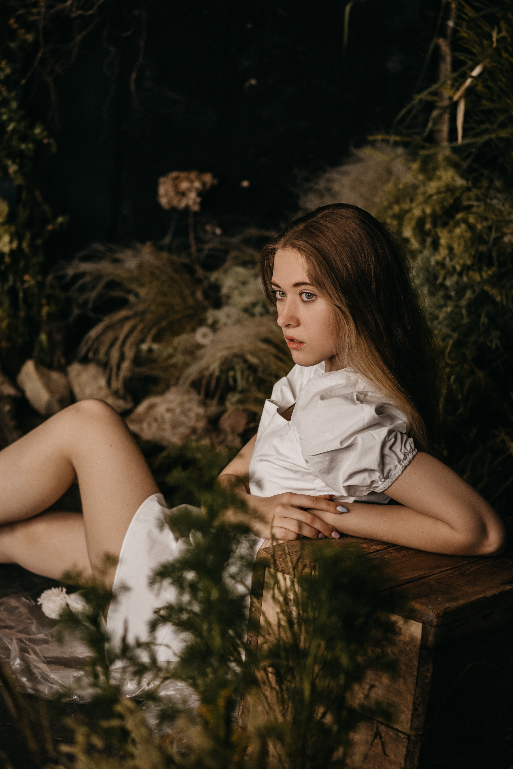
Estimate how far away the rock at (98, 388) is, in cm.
420.0
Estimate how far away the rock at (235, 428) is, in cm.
410.0
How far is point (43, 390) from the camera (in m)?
4.145
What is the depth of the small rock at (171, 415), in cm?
410.0
